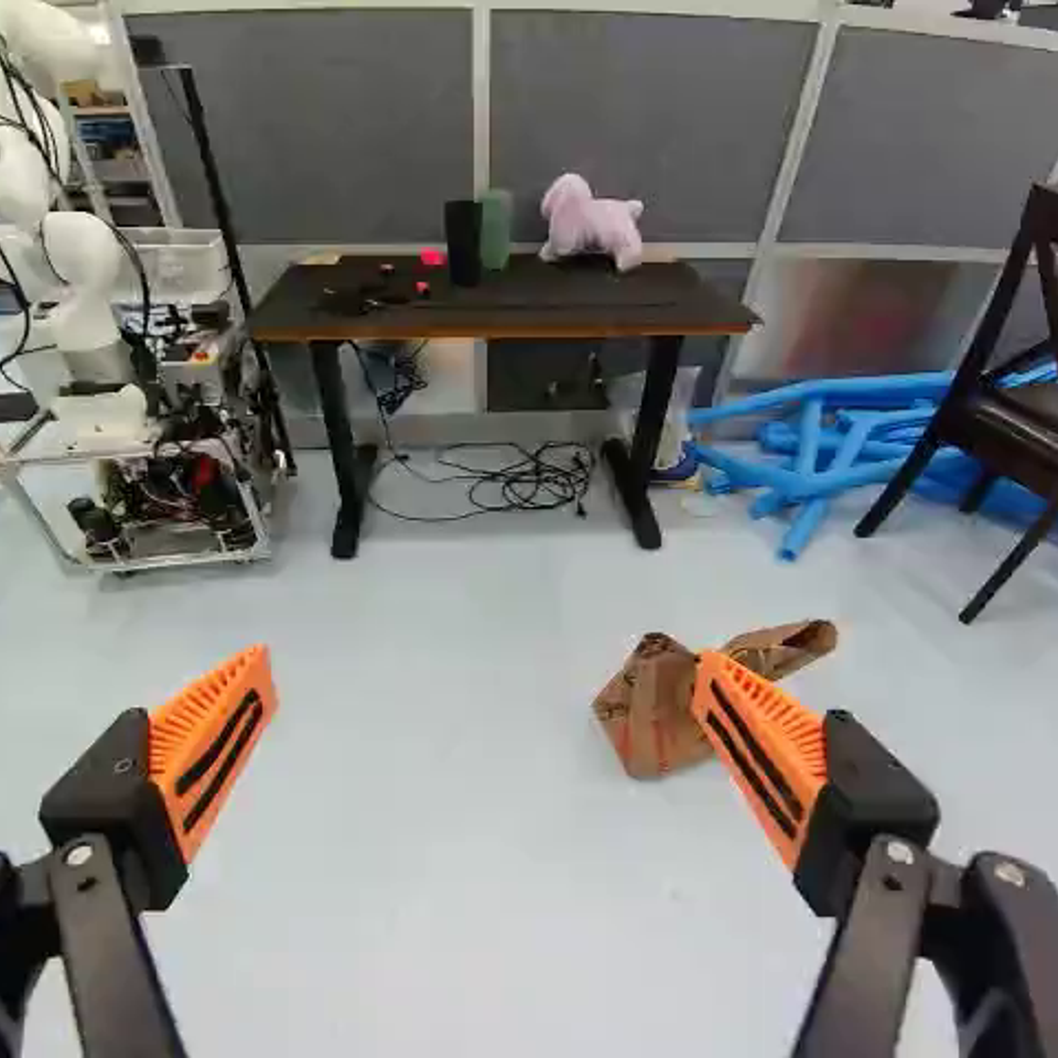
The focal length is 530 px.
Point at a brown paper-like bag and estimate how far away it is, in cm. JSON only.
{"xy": [644, 704], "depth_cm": 91.8}
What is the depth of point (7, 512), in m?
1.69
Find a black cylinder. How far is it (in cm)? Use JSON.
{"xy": [461, 214], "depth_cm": 117.4}
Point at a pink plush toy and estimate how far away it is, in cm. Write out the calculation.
Location: (585, 221)
Endpoints: (543, 215), (635, 226)
Size in pixels = sqrt((635 - 543)^2 + (226 - 215)^2) = 93 px
Actual size ≈ 23.5 cm
Distance from the camera = focal length * actual size / size in pixels = 530 * 23.5 / 93 = 133.9 cm
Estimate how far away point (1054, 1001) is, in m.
0.08
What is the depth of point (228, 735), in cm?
14.7
